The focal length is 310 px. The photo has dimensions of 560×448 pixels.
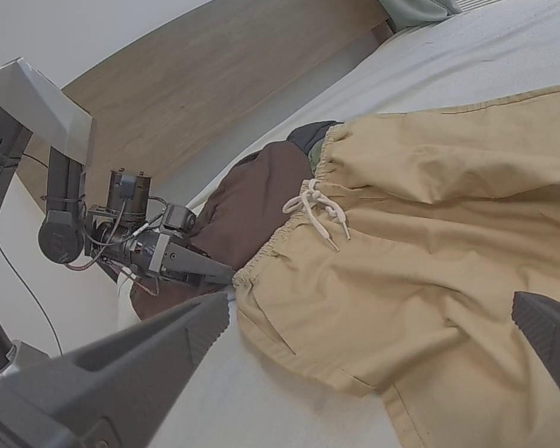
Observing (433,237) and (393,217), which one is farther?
(393,217)

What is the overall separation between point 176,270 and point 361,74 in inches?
31.73

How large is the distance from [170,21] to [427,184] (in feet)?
3.167

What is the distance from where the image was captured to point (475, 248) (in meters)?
0.219

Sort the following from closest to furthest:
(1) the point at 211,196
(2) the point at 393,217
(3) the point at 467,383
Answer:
(3) the point at 467,383 < (2) the point at 393,217 < (1) the point at 211,196

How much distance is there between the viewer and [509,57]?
38.9cm

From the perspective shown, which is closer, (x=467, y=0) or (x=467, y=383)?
(x=467, y=383)

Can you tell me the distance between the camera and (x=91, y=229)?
0.398 metres

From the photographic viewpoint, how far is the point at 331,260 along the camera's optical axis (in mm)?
338

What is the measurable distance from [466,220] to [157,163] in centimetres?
88.4

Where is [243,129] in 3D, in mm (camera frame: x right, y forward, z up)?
(-133, 1023, 310)

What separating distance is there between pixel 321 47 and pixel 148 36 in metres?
0.623

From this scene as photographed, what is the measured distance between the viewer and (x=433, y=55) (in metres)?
0.627

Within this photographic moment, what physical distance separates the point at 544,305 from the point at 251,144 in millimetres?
1037

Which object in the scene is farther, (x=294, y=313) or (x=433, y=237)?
(x=294, y=313)

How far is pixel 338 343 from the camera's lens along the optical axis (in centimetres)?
25.3

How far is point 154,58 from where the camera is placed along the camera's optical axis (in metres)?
0.861

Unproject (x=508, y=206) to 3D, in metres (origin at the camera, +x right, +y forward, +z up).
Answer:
(0.182, 0.207, 0.005)

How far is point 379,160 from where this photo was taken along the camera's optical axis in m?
0.338

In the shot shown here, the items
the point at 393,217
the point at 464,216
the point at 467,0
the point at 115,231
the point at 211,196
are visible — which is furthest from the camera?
the point at 467,0

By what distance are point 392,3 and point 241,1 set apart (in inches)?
23.67

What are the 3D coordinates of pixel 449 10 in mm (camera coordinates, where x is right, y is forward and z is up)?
(634, 880, 824)

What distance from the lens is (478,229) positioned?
8.72 inches
